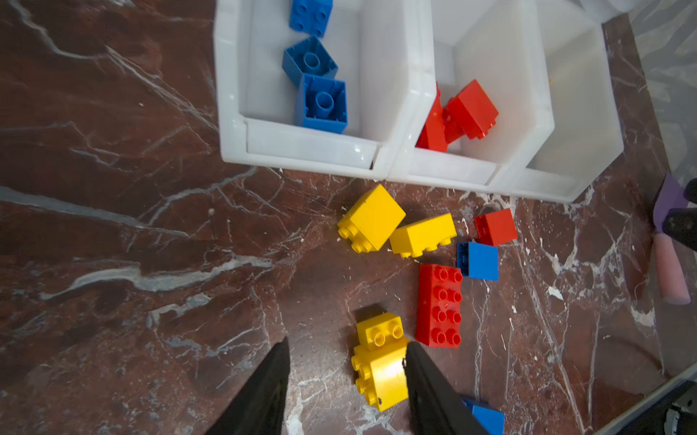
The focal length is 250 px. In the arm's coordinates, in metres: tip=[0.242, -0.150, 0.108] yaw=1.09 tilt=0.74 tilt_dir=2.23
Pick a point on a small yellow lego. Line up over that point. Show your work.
Small yellow lego: pixel (376, 361)
Spot straight below the gripper: (296, 313)
Error right in the image ≈ 0.051 m
Error up in the image ≈ -0.029 m
Image right, in the arm's axes = (cos(yaw), sin(yaw)) = (cos(1.09), sin(1.09)) = (0.462, 0.887)
Image up, in the arm's axes = (-sin(yaw), cos(yaw)) = (-0.887, 0.462)
Move = error right · image right + error up · image up = 0.051 · (0.462, 0.887) + (-0.029) · (-0.887, 0.462) = (0.049, 0.032) m
Goal = tip + move = (0.242, -0.150) + (0.049, 0.032) = (0.291, -0.118) m
Distance to move = √(0.049² + 0.032²) = 0.059 m
Lined up before the move (within 0.02 m)? 0.059 ≥ 0.02, so no
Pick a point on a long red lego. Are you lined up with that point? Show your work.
Long red lego: pixel (439, 319)
Spot straight below the gripper: (296, 313)
Error right in the image ≈ 0.114 m
Error up in the image ≈ -0.008 m
Image right, in the arm's axes = (cos(yaw), sin(yaw)) = (cos(1.09), sin(1.09)) = (0.462, 0.887)
Image up, in the arm's axes = (-sin(yaw), cos(yaw)) = (-0.887, 0.462)
Move = error right · image right + error up · image up = 0.114 · (0.462, 0.887) + (-0.008) · (-0.887, 0.462) = (0.060, 0.097) m
Goal = tip + move = (0.242, -0.150) + (0.060, 0.097) = (0.302, -0.053) m
Distance to move = √(0.060² + 0.097²) = 0.114 m
Lined up (within 0.02 m)? 0.114 ≥ 0.02, so no
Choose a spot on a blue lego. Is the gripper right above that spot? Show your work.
Blue lego: pixel (306, 58)
Spot straight below the gripper: (296, 313)
Error right in the image ≈ -0.005 m, ignoring height (the point only appears right of the landing spot because of the viewpoint)
Error up in the image ≈ 0.186 m
Image right, in the arm's axes = (cos(yaw), sin(yaw)) = (cos(1.09), sin(1.09)) = (0.462, 0.887)
Image up, in the arm's axes = (-sin(yaw), cos(yaw)) = (-0.887, 0.462)
Move = error right · image right + error up · image up = -0.005 · (0.462, 0.887) + 0.186 · (-0.887, 0.462) = (-0.167, 0.081) m
Goal = tip + move = (0.242, -0.150) + (-0.167, 0.081) = (0.075, -0.069) m
Distance to move = √((-0.167)² + 0.081²) = 0.186 m
Lined up (within 0.02 m)? 0.186 ≥ 0.02, so no
